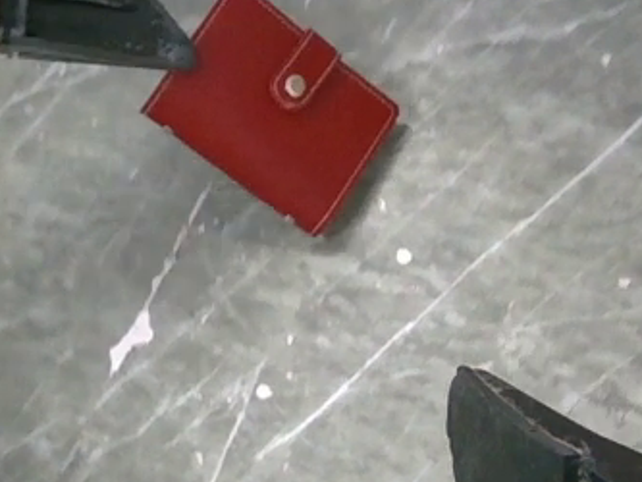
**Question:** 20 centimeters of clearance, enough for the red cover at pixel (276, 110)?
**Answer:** Yes

